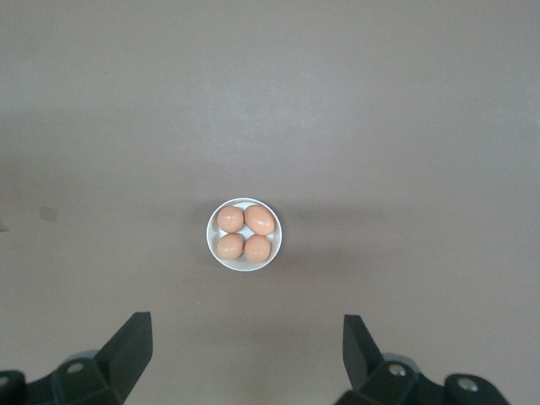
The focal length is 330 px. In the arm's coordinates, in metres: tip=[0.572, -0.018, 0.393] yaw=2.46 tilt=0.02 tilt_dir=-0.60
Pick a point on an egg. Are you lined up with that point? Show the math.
Egg: pixel (259, 219)
Where the gripper would land: (267, 215)
Offset right in the picture ≈ -0.014 m
Offset up in the picture ≈ -0.007 m
Picture right, in the arm's axes = (cos(yaw), sin(yaw)) = (cos(2.46), sin(2.46)) = (-0.777, 0.630)
Picture up, in the arm's axes = (-sin(yaw), cos(yaw)) = (-0.630, -0.777)
Move = offset right * picture right + offset up * picture up = -0.014 * (-0.777, 0.630) + (-0.007) * (-0.630, -0.777) = (0.015, -0.003) m
New position = tip + move = (0.572, -0.018) + (0.015, -0.003) = (0.587, -0.021) m
Length of the move = sqrt(0.015^2 + (-0.003)^2) = 0.015 m
Lined up (within 0.02 m)? 0.015 < 0.02, so yes
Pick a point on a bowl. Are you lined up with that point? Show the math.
Bowl: pixel (214, 234)
Where the gripper would land: (267, 215)
Offset right in the picture ≈ -0.089 m
Offset up in the picture ≈ -0.033 m
Picture right, in the arm's axes = (cos(yaw), sin(yaw)) = (cos(2.46), sin(2.46)) = (-0.777, 0.630)
Picture up, in the arm's axes = (-sin(yaw), cos(yaw)) = (-0.630, -0.777)
Move = offset right * picture right + offset up * picture up = -0.089 * (-0.777, 0.630) + (-0.033) * (-0.630, -0.777) = (0.090, -0.030) m
New position = tip + move = (0.572, -0.018) + (0.090, -0.030) = (0.662, -0.048) m
Length of the move = sqrt(0.090^2 + (-0.030)^2) = 0.095 m
Lined up (within 0.02 m)? 0.095 >= 0.02, so no
